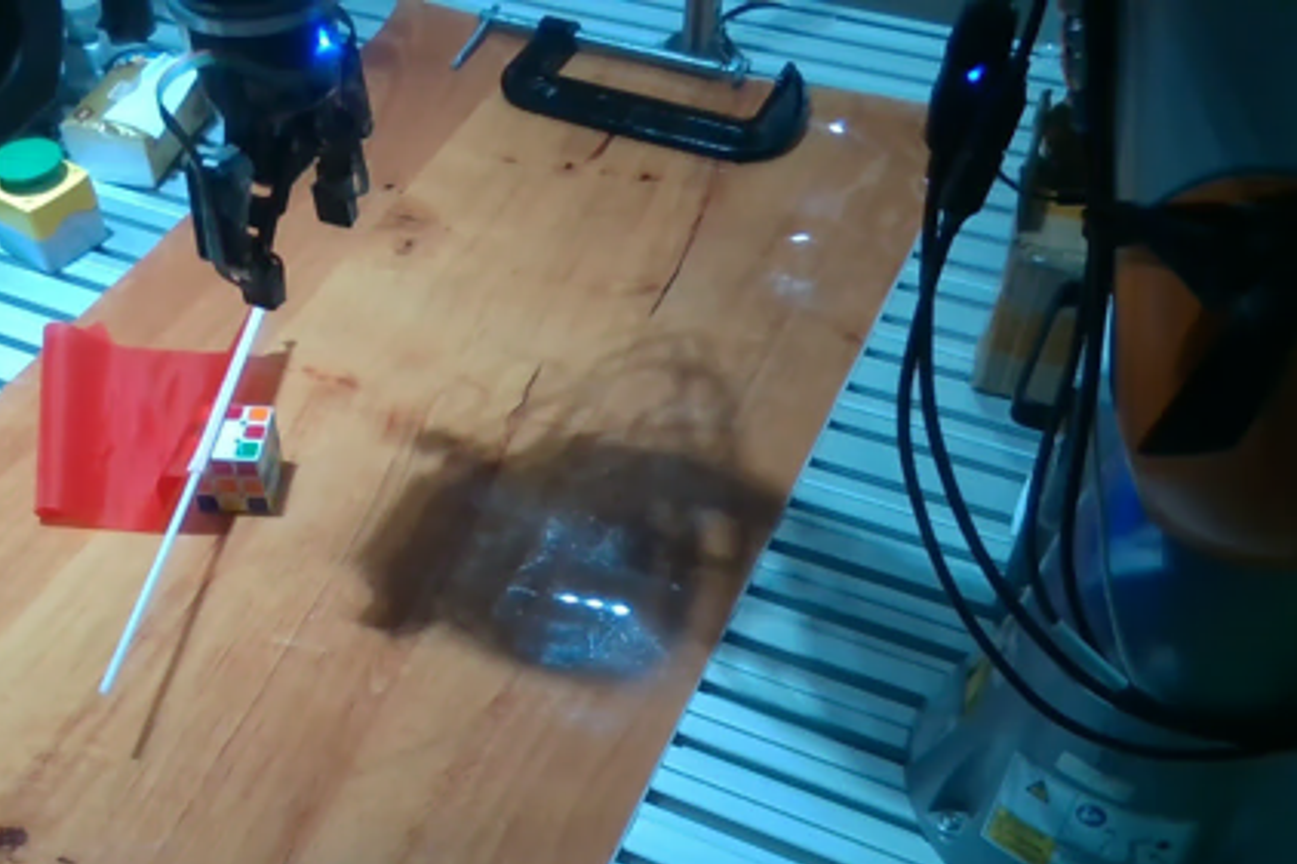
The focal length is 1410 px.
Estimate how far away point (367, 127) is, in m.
0.835
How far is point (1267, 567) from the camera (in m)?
0.509
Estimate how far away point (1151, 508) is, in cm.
52.6
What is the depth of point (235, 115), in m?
0.731
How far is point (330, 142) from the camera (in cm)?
79.5
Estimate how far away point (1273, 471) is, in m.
0.489
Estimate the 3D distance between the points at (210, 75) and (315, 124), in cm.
7.0
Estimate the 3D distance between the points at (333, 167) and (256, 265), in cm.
9.5
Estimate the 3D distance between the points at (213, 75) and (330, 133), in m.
0.088
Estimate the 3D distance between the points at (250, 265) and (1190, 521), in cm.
49.0
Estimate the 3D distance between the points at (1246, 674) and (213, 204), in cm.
55.3
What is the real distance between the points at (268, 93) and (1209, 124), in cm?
44.0
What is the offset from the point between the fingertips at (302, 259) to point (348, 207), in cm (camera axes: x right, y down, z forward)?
2.6, -3.4, 1.2
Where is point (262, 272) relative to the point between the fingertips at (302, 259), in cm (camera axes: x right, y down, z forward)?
-1.6, 1.7, -5.1
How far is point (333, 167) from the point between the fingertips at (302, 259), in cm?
5.7
